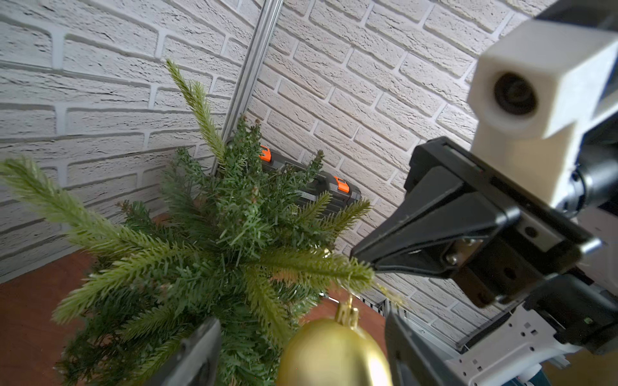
Which one is closer to the lens, the surface at (x=542, y=30) or the surface at (x=223, y=273), in this image?
=> the surface at (x=542, y=30)
I'd like the distance from the camera to the surface at (x=198, y=332). In millimeters, please.
=> 81 mm
Could you figure out which of the surface at (x=392, y=151) and the surface at (x=462, y=276) is farther away?
=> the surface at (x=392, y=151)
